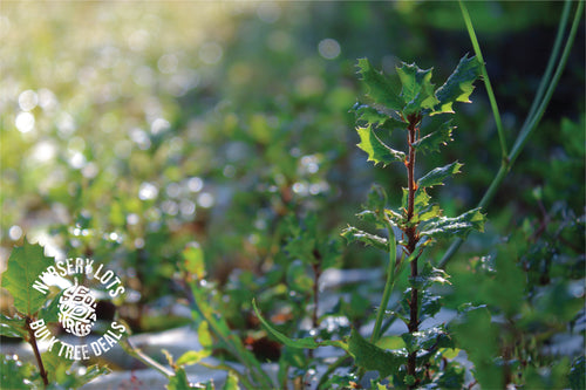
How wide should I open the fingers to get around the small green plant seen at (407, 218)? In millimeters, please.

47 millimeters.

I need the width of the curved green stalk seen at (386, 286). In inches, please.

0.1 inches.

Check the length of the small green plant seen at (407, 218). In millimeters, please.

124 millimeters.

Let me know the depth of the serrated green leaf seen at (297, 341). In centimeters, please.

32.9 centimeters.

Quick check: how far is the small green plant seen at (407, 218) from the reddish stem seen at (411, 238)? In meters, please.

0.008 meters.

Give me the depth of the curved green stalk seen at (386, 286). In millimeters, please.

334 millimeters.

